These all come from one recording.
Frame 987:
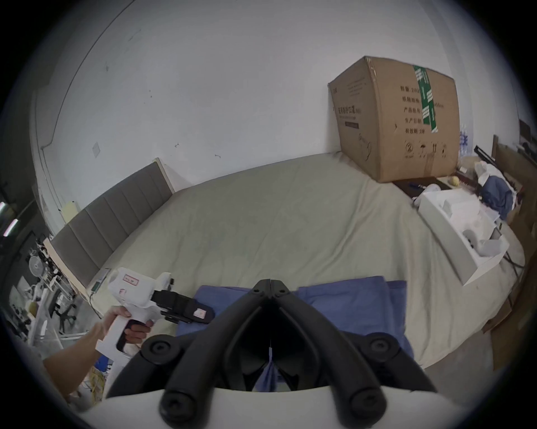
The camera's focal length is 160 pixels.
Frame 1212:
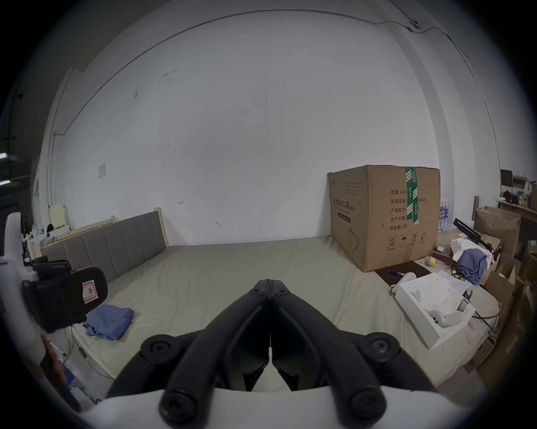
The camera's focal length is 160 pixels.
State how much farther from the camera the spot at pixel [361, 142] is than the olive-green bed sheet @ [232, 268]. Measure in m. about 0.229 m
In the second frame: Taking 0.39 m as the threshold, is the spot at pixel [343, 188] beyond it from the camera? yes
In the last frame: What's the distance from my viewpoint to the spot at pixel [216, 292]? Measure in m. about 0.639 m
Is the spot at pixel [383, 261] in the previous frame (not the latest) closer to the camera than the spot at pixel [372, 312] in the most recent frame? yes
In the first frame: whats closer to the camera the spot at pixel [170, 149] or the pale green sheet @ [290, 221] the pale green sheet @ [290, 221]
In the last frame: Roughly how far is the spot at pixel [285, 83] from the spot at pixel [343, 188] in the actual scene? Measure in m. about 1.014 m
